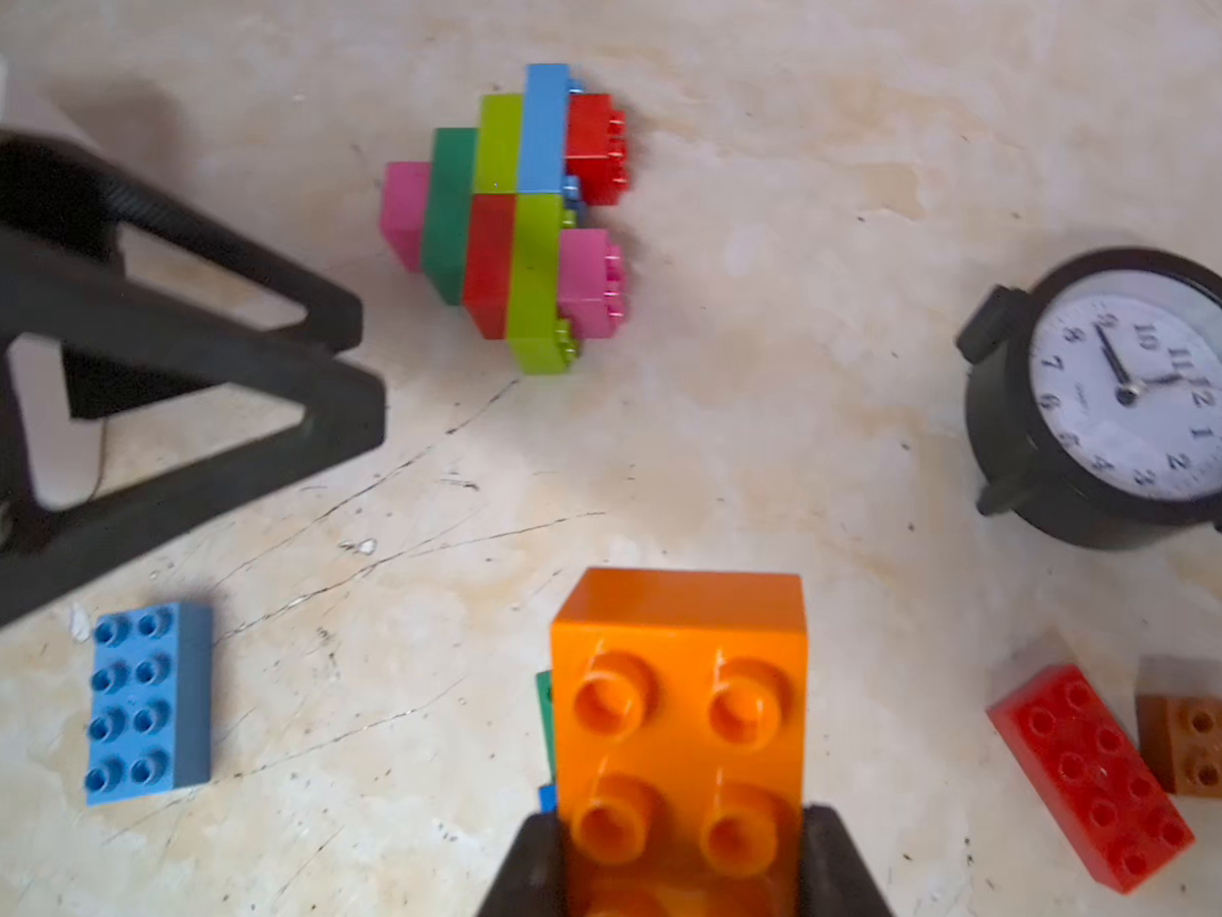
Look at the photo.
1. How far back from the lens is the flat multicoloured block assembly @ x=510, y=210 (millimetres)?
293 mm
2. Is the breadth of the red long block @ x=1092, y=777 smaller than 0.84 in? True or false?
false
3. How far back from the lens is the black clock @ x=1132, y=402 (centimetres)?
26.6 cm
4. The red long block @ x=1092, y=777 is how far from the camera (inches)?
9.4 in
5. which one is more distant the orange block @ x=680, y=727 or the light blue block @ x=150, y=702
the light blue block
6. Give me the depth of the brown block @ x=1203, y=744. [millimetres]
240 mm
